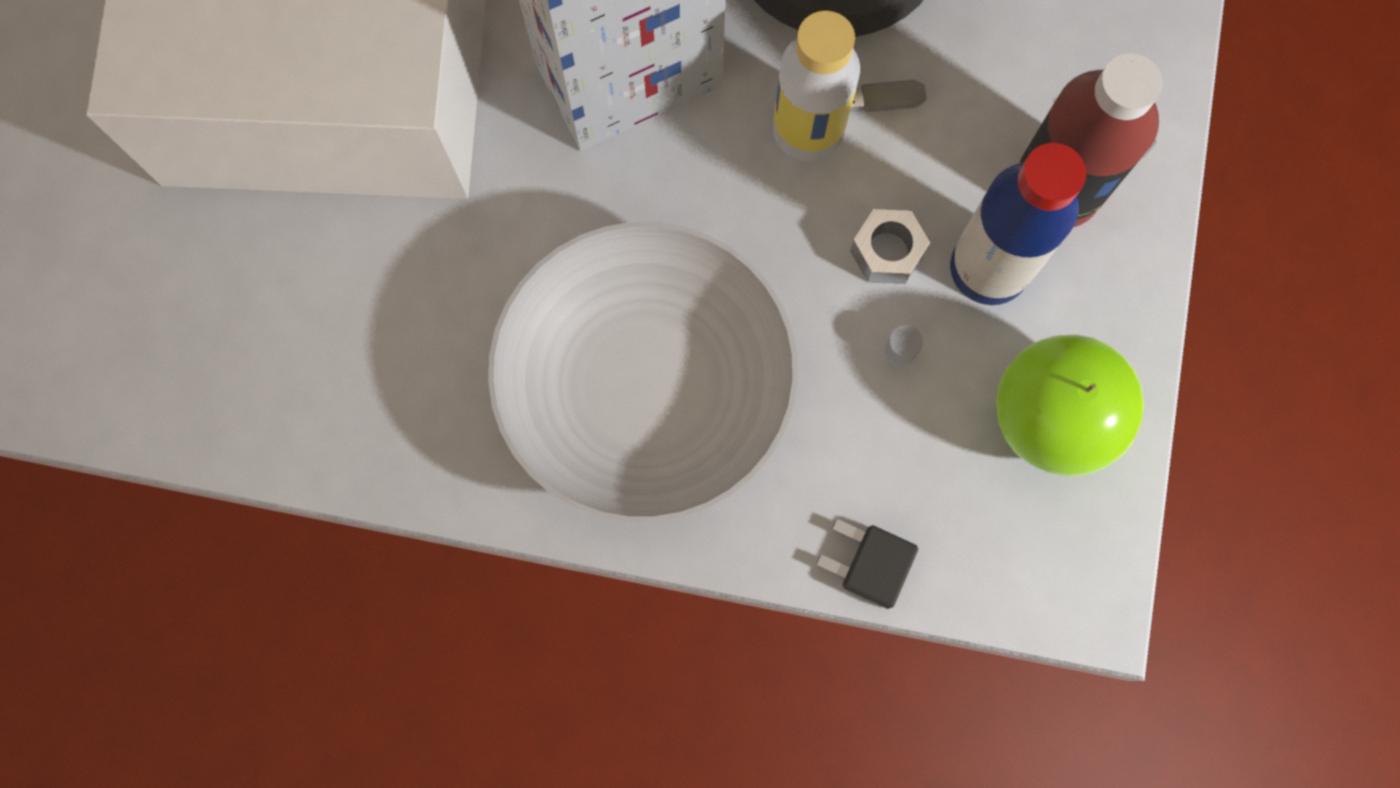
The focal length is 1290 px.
Operator: From this vantage point, how far off is the nut seen at column 899, row 228 (centimeters)? Roughly is fine. Digits only.
Robot: 76
Operator: From this vantage point, how far off is point column 632, row 401 (centimeters)? Roughly is fine. Digits only.
Robot: 75
Operator: From this vantage point, how far off is the bottle seen at column 1105, row 124 (centimeters)? Roughly is fine. Digits only.
Robot: 66
Operator: From this vantage point, how far off is the plug seen at column 873, row 564 (centimeters)? Roughly is fine. Digits only.
Robot: 71
Operator: From this vantage point, how far off is point column 453, row 662 (centimeters)? Roughly is fine. Digits only.
Robot: 157
Operator: From this vantage point, how far off is point column 28, row 691 (centimeters)? Roughly is fine. Digits only.
Robot: 156
